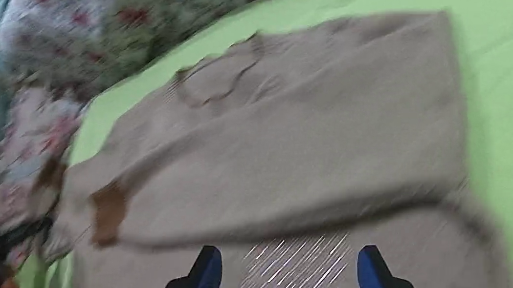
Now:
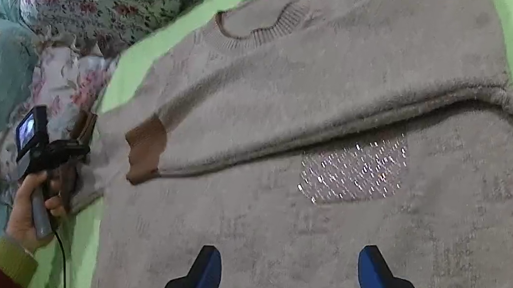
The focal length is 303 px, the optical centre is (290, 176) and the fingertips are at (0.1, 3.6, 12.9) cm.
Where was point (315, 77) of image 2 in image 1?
[266, 159]
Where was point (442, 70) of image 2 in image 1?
[394, 162]
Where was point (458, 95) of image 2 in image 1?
[408, 194]
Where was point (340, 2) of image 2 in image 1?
[297, 69]
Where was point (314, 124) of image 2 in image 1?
[260, 215]
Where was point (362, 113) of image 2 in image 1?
[307, 207]
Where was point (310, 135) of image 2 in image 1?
[255, 227]
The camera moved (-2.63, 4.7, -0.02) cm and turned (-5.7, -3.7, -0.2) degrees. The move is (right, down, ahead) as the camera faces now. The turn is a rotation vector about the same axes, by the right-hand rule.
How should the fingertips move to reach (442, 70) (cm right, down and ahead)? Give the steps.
Same point in image 1: (394, 162)
Lens distortion: too large to triangulate
Depth by eye ≈ 17.8 cm
Right of the camera ≈ 10.3 cm
Down from the camera ≈ -7.2 cm
Offset = (right, down, depth) − fingertips = (10.3, -7.2, 17.8) − (0.1, 3.6, 12.9) = (10.2, -10.8, 4.9) cm
Would closing now pinch that exact spot? no
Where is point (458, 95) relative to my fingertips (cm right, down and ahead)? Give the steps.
Same point in image 1: (408, 194)
Lens distortion: too large to triangulate
Depth by eye ≈ 16.6 cm
Right of the camera ≈ 10.7 cm
Down from the camera ≈ -5.1 cm
Offset = (right, down, depth) − fingertips = (10.7, -5.1, 16.6) − (0.1, 3.6, 12.9) = (10.6, -8.7, 3.7) cm
Would closing now pinch that exact spot? no
